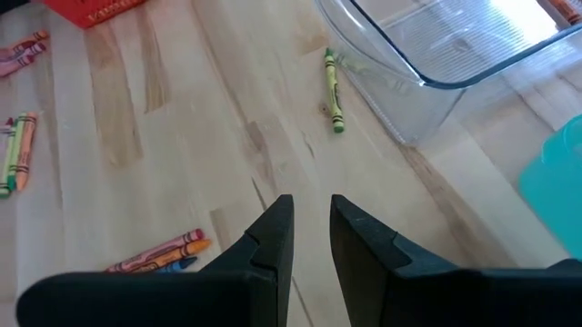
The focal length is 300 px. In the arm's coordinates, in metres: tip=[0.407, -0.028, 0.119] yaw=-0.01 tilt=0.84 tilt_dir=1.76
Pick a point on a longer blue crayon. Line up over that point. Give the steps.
Longer blue crayon: pixel (180, 264)
Going straight down, the gripper lands at: (339, 257)
Offset right in the picture: about -0.121 m
Offset up in the picture: about -0.003 m
Picture right, in the arm's axes = (cos(yaw), sin(yaw)) = (cos(-0.01), sin(-0.01)) = (1.000, -0.010)
Picture up, in the arm's axes = (-sin(yaw), cos(yaw)) = (0.010, 1.000)
Move = offset right * picture right + offset up * picture up = -0.121 * (1.000, -0.010) + (-0.003) * (0.010, 1.000) = (-0.121, -0.002) m
New position = tip + move = (0.407, -0.028) + (-0.121, -0.002) = (0.286, -0.030) m
Distance to move = sqrt((-0.121)^2 + (-0.002)^2) = 0.121 m
Lined up already (within 0.02 m)? 0.121 >= 0.02, so no
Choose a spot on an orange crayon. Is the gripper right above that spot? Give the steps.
Orange crayon: pixel (23, 166)
Going straight down, the gripper lands at: (339, 257)
Offset right in the picture: about -0.308 m
Offset up in the picture: about 0.093 m
Picture right, in the arm's axes = (cos(yaw), sin(yaw)) = (cos(-0.01), sin(-0.01)) = (1.000, -0.010)
Picture up, in the arm's axes = (-sin(yaw), cos(yaw)) = (0.010, 1.000)
Move = offset right * picture right + offset up * picture up = -0.308 * (1.000, -0.010) + 0.093 * (0.010, 1.000) = (-0.307, 0.096) m
New position = tip + move = (0.407, -0.028) + (-0.307, 0.096) = (0.100, 0.068) m
Distance to move = sqrt((-0.307)^2 + 0.096^2) = 0.322 m
Lined up (within 0.02 m)? 0.322 >= 0.02, so no
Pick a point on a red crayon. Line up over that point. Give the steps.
Red crayon: pixel (128, 264)
Going straight down, the gripper lands at: (339, 257)
Offset right in the picture: about -0.165 m
Offset up in the picture: about -0.003 m
Picture right, in the arm's axes = (cos(yaw), sin(yaw)) = (cos(-0.01), sin(-0.01)) = (1.000, -0.010)
Picture up, in the arm's axes = (-sin(yaw), cos(yaw)) = (0.010, 1.000)
Move = offset right * picture right + offset up * picture up = -0.165 * (1.000, -0.010) + (-0.003) * (0.010, 1.000) = (-0.165, -0.001) m
New position = tip + move = (0.407, -0.028) + (-0.165, -0.001) = (0.242, -0.029) m
Distance to move = sqrt((-0.165)^2 + (-0.001)^2) = 0.165 m
Lined up already (within 0.02 m)? 0.165 >= 0.02, so no
